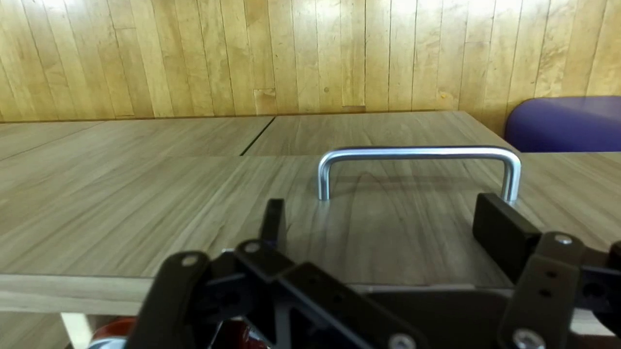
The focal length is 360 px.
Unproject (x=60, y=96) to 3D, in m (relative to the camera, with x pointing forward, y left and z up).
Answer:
(0.984, 0.698, 0.218)

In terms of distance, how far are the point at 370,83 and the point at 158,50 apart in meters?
0.545

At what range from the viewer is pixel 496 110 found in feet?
2.859

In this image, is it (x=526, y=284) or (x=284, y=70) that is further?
(x=284, y=70)

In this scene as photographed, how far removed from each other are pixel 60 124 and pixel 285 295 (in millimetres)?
1020

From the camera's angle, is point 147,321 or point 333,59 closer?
point 147,321

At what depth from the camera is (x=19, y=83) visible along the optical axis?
0.984 metres

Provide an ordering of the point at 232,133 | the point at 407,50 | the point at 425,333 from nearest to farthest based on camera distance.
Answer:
the point at 425,333
the point at 232,133
the point at 407,50

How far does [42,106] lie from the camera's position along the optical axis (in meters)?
1.000

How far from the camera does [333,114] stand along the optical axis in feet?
2.997

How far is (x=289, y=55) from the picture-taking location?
2.888 ft

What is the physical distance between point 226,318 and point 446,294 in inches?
2.74

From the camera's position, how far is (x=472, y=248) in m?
0.158

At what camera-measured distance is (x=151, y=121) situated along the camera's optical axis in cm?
87.3

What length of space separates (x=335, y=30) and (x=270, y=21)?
156mm

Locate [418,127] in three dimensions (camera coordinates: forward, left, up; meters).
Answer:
(0.726, -0.216, 0.097)

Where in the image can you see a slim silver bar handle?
(417, 153)

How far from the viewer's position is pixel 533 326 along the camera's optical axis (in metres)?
0.074
